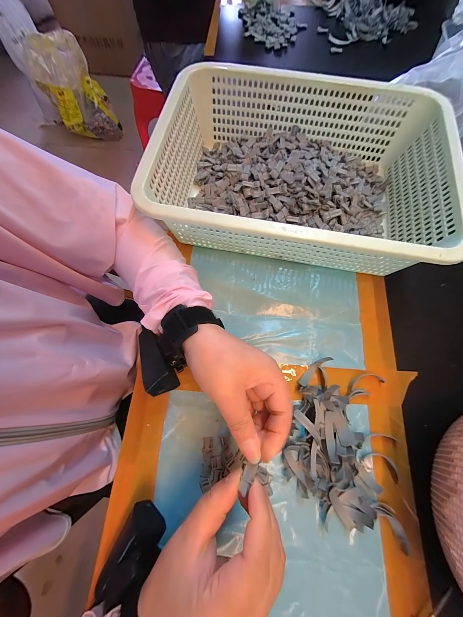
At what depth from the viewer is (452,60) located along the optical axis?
0.302m

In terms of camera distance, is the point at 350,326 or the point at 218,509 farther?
the point at 350,326

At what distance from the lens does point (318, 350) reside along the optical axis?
0.943 feet

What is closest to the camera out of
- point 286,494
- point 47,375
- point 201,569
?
point 201,569

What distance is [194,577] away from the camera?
143 millimetres

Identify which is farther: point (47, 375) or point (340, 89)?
point (340, 89)

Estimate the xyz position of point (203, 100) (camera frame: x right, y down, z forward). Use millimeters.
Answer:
(-44, -320, 338)

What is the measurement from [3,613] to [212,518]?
1.253ft

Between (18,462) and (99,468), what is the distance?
0.122 m

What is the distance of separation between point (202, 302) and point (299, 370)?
15.5 centimetres

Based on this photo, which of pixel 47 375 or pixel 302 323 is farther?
pixel 302 323

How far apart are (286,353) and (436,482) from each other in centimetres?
18.9

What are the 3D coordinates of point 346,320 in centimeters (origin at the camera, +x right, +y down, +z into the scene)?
(15.6, 1.6, 29.9)

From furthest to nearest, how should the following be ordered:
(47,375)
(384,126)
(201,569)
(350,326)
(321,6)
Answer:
(321,6) → (384,126) → (350,326) → (47,375) → (201,569)

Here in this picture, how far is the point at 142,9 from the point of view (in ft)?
2.109

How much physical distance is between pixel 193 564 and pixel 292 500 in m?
0.135

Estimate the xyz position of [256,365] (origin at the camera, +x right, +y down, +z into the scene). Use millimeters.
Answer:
(21, 49, 188)

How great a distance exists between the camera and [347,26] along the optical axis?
21.84 inches

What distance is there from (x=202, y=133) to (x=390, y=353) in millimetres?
441

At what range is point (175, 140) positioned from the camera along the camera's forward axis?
285mm

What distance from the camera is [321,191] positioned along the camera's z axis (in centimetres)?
31.1

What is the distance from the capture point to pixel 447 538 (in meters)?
0.199

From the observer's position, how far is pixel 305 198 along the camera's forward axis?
304 millimetres
